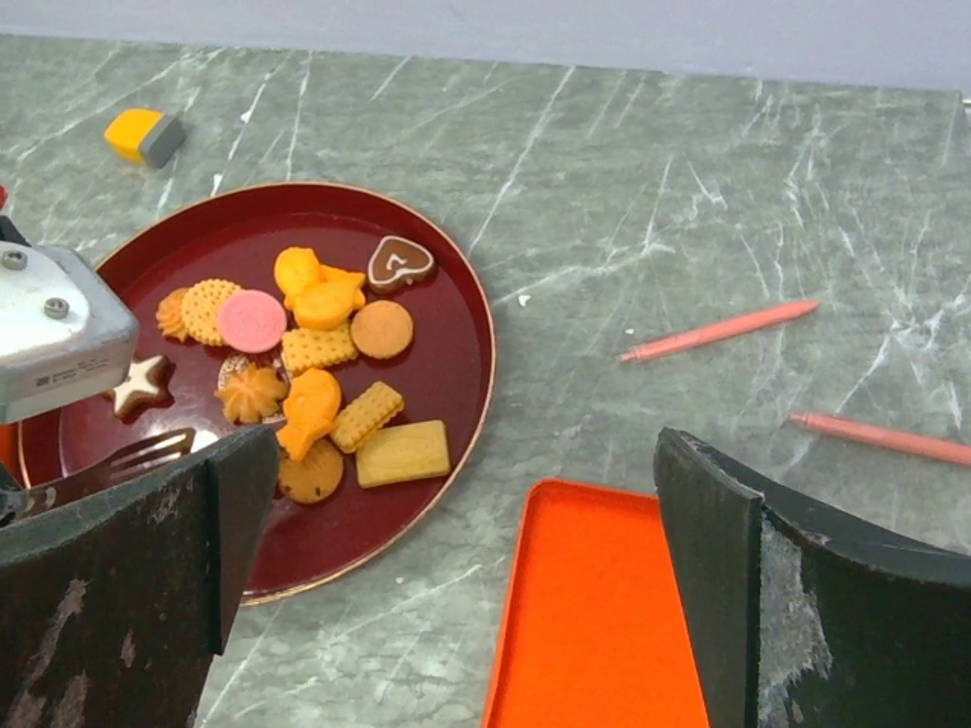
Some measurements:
Hey, how wide's the yellow block near <141, 135>? No need to be exact.
Answer: 6 cm
The orange lid near <593, 624> from the dark red plate near <452, 364>, distance? No need to be exact.
Answer: 18 cm
